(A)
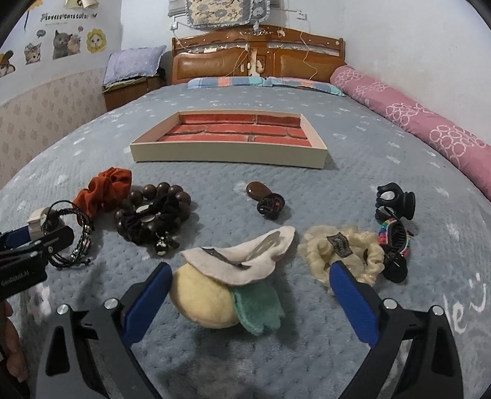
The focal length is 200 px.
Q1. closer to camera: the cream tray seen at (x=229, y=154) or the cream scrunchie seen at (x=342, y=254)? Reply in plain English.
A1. The cream tray seen at (x=229, y=154) and the cream scrunchie seen at (x=342, y=254) differ in depth, and the closer of them is the cream scrunchie.

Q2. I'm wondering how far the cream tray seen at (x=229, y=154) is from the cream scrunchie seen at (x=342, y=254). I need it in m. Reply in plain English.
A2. As the crow flies, the cream scrunchie seen at (x=342, y=254) to the cream tray seen at (x=229, y=154) is 0.215 m.

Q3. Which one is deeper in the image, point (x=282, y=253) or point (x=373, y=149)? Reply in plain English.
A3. Between point (x=373, y=149) and point (x=282, y=253), the greater distance from the camera belongs to point (x=373, y=149).

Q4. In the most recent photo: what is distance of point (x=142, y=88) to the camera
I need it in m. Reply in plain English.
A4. Along the camera's viewing axis, point (x=142, y=88) is 1.499 m out.

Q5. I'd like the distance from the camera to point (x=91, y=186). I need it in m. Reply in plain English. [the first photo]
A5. The camera is separated from point (x=91, y=186) by 0.179 m.

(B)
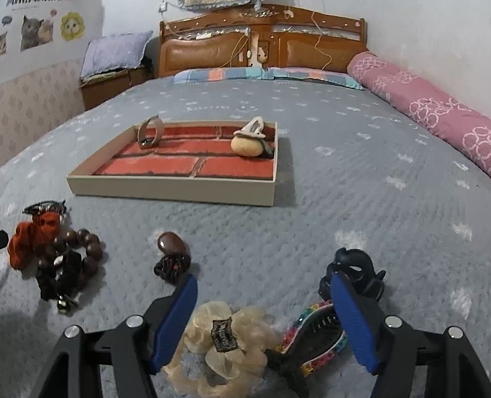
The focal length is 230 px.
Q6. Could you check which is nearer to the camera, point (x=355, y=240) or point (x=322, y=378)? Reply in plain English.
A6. Checking point (x=355, y=240) against point (x=322, y=378), the one with less depth is point (x=322, y=378).

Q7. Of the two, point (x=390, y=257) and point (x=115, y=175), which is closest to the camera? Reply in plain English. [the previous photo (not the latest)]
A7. Out of point (x=390, y=257) and point (x=115, y=175), closest to the camera is point (x=390, y=257).

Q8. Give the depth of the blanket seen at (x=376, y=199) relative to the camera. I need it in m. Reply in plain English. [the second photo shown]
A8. The picture puts the blanket seen at (x=376, y=199) at a depth of 0.283 m.

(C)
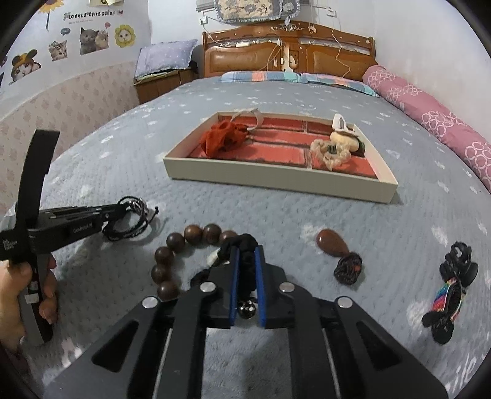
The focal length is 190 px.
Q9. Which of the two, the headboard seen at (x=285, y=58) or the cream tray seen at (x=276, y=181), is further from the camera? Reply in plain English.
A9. Between the cream tray seen at (x=276, y=181) and the headboard seen at (x=285, y=58), the one that lies farther from the camera is the headboard.

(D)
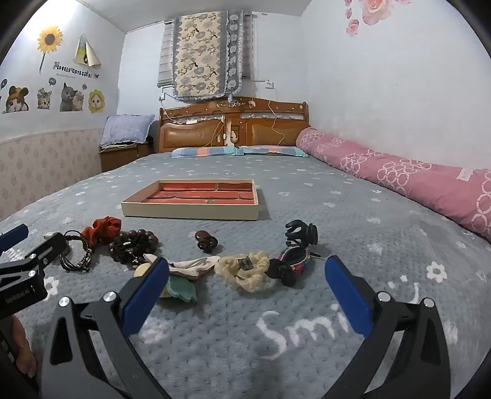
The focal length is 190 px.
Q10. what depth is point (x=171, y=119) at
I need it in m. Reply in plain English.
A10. Along the camera's viewing axis, point (x=171, y=119) is 2.015 m out.

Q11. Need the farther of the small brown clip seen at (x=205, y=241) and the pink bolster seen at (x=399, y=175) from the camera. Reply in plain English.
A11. Between the pink bolster seen at (x=399, y=175) and the small brown clip seen at (x=205, y=241), the one that lies farther from the camera is the pink bolster.

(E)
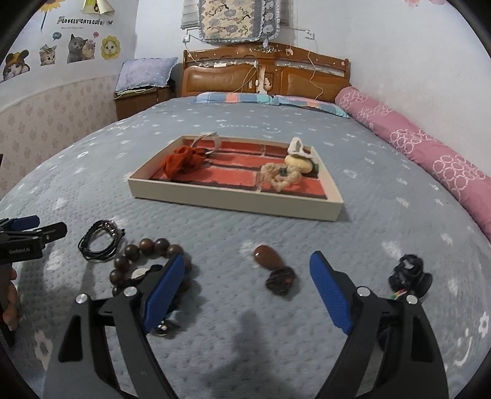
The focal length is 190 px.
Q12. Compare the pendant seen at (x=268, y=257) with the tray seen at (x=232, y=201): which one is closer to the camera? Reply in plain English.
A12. In this photo, of the pendant seen at (x=268, y=257) and the tray seen at (x=232, y=201), the one closer to the camera is the pendant.

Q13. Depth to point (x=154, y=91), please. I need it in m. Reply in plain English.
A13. Point (x=154, y=91) has a depth from the camera of 1.449 m.

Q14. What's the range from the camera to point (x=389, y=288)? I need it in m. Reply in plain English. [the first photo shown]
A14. Judging by eye, point (x=389, y=288) is 0.123 m from the camera.

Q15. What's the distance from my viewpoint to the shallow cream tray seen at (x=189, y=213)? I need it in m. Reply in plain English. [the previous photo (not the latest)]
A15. The depth of the shallow cream tray seen at (x=189, y=213) is 0.392 m.

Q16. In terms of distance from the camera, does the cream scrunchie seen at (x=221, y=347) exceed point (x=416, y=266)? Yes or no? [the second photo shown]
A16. no

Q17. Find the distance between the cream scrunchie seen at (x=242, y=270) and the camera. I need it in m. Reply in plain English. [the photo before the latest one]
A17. In camera coordinates, the cream scrunchie seen at (x=242, y=270) has a depth of 0.223 m.

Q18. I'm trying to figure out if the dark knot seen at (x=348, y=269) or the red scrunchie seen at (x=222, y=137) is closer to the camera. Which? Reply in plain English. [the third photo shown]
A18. Of the dark knot seen at (x=348, y=269) and the red scrunchie seen at (x=222, y=137), the camera is closer to the dark knot.

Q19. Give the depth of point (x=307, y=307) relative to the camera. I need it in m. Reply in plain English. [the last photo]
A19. The camera is separated from point (x=307, y=307) by 0.154 m.

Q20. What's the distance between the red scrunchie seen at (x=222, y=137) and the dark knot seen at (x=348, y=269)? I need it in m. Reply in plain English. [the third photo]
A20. In the real scene, the red scrunchie seen at (x=222, y=137) and the dark knot seen at (x=348, y=269) are separated by 0.244 m, point to point.

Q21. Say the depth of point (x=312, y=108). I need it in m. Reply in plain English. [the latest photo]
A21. The estimated depth of point (x=312, y=108) from the camera is 1.326 m.

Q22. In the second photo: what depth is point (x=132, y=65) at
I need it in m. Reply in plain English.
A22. In camera coordinates, point (x=132, y=65) has a depth of 1.525 m.

